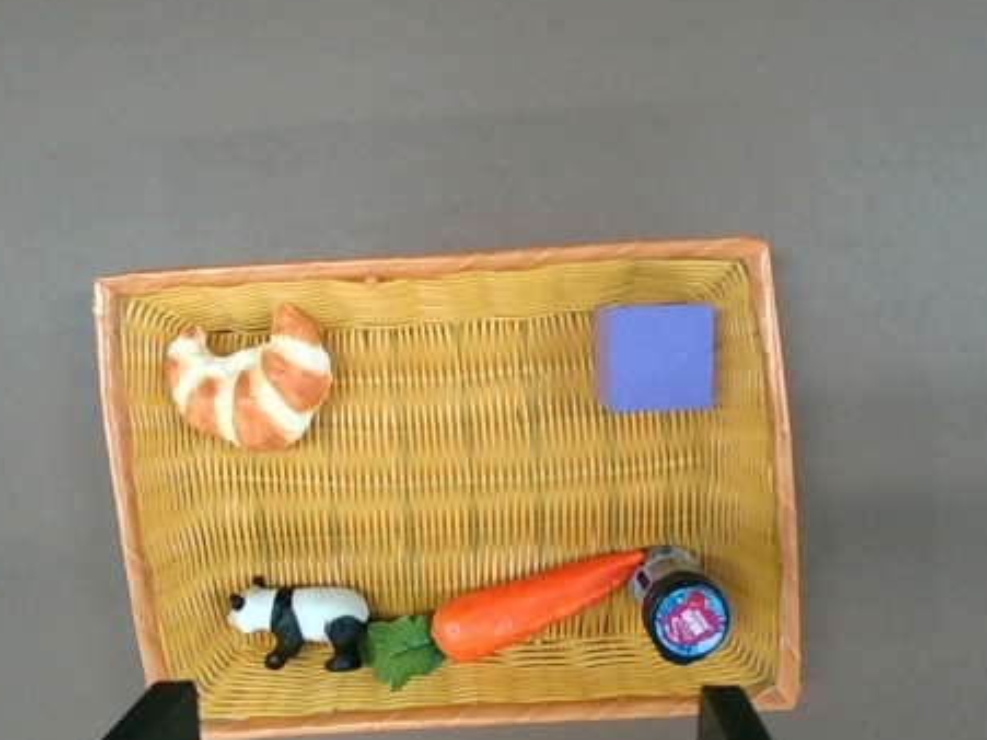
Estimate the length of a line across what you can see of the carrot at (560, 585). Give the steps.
Actual span ≈ 14.2 cm
Edges: (437, 641), (640, 550)
Apparent span = √((640 - 437)² + (641 - 550)²) = 222 px
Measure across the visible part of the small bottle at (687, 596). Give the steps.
Actual span ≈ 4.3 cm
Edges: (644, 619), (712, 584)
Apparent span = √((712 - 644)² + (619 - 584)²) = 76 px
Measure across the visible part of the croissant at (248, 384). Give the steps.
Actual span ≈ 9.7 cm
Edges: (175, 403), (330, 363)
Apparent span = √((330 - 175)² + (403 - 363)²) = 160 px
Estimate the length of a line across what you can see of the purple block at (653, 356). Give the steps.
Actual span ≈ 6.0 cm
Edges: (653, 305), (653, 410)
Apparent span = 410 - 305 = 105 px
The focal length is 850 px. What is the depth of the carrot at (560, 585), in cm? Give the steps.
Distance from the camera = focal length × actual span / apparent span = 850 × 14.2 / 222 = 54.4 cm
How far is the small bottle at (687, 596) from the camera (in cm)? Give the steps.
Distance from the camera = focal length × actual span / apparent span = 850 × 4.3 / 76 = 48.1 cm
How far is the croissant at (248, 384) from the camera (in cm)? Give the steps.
Distance from the camera = focal length × actual span / apparent span = 850 × 9.7 / 160 = 51.5 cm
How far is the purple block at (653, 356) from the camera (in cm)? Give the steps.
Distance from the camera = focal length × actual span / apparent span = 850 × 6.0 / 105 = 48.6 cm
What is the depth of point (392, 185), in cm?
54.7
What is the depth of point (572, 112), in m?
0.543
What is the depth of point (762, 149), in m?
0.546
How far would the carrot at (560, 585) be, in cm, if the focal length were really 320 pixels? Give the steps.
Distance from the camera = focal length × actual span / apparent span = 320 × 14.2 / 222 = 20.5 cm
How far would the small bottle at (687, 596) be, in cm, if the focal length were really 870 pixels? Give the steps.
Distance from the camera = focal length × actual span / apparent span = 870 × 4.3 / 76 = 49.2 cm
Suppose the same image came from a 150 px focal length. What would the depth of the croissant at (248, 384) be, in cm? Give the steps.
Distance from the camera = focal length × actual span / apparent span = 150 × 9.7 / 160 = 9.1 cm
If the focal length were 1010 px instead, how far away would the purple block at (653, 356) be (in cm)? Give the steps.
Distance from the camera = focal length × actual span / apparent span = 1010 × 6.0 / 105 = 57.7 cm
